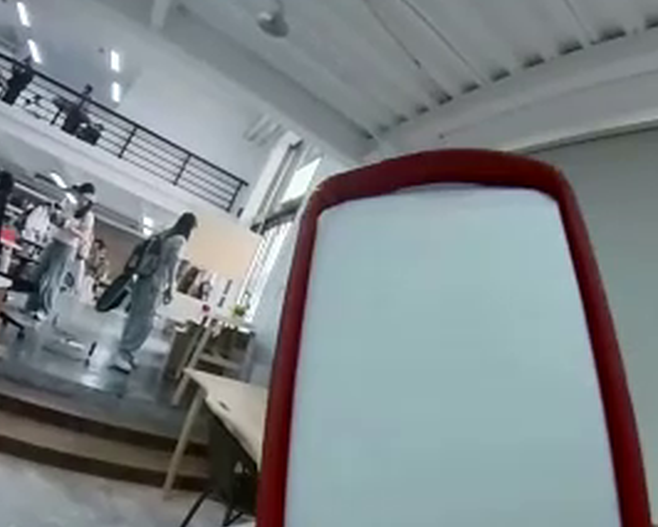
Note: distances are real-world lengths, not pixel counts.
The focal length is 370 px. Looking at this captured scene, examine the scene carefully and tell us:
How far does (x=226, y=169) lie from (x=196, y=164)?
424 mm

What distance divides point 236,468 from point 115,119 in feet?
17.36

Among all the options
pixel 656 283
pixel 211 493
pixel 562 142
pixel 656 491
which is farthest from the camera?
pixel 562 142

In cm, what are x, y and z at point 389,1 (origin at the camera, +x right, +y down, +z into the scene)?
(24.9, -144.5, 190.2)

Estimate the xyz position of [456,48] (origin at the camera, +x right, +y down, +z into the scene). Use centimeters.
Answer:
(66.1, -127.3, 199.6)

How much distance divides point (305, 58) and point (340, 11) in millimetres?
594

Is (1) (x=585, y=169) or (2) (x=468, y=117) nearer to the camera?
(1) (x=585, y=169)

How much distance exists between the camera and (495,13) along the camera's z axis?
5.442ft

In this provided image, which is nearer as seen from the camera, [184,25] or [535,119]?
[535,119]

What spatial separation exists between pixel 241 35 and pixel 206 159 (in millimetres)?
3102

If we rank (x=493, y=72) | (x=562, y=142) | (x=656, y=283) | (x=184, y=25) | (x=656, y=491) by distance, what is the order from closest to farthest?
(x=656, y=491) < (x=656, y=283) < (x=562, y=142) < (x=493, y=72) < (x=184, y=25)

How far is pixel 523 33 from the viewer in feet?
5.50

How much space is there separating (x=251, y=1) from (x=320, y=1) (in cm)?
51.2

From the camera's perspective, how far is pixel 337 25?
224.6 cm

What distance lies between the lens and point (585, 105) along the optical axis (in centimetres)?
157.6

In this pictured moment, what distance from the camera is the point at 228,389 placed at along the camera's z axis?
1.86 metres

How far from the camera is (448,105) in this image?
241.2 centimetres

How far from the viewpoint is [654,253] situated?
113.3cm

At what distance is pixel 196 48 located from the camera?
2.69 meters

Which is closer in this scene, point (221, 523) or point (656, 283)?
point (656, 283)

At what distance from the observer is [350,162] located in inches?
129.38

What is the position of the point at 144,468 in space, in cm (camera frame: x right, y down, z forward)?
(-114.7, 114.1, 203.0)

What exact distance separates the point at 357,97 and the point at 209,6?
1.24 m
